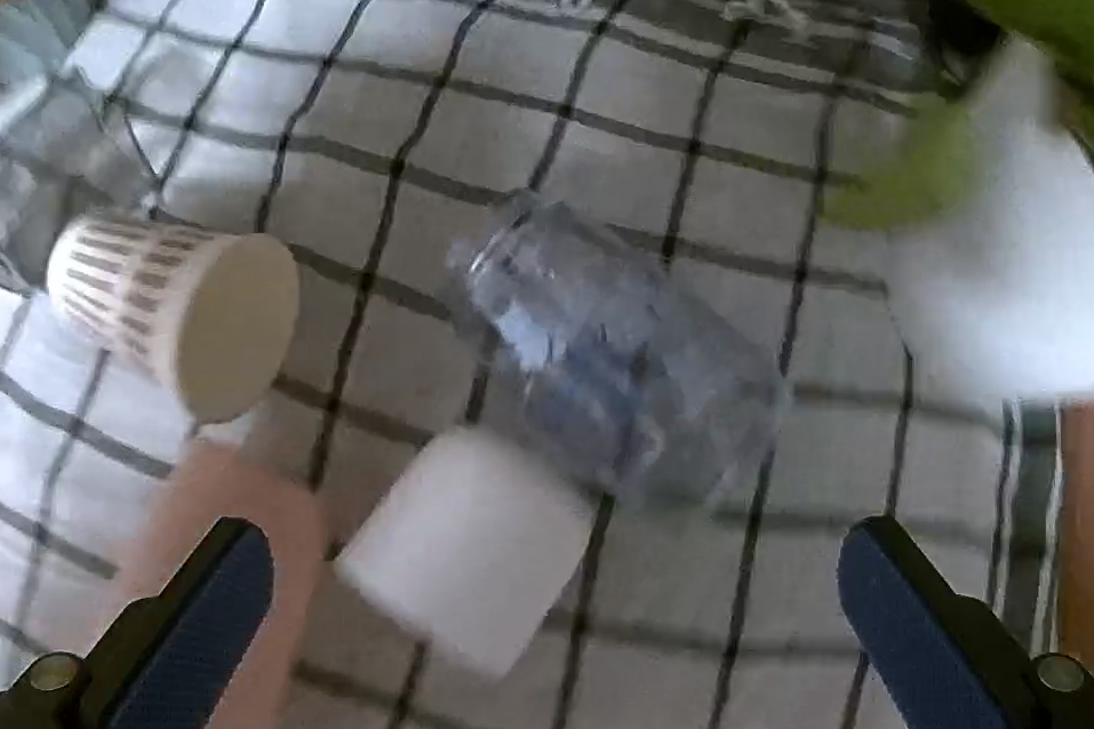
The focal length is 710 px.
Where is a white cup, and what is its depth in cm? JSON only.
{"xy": [464, 555], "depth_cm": 19.6}
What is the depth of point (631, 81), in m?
0.324
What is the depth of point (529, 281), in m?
0.222
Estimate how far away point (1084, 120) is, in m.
0.144
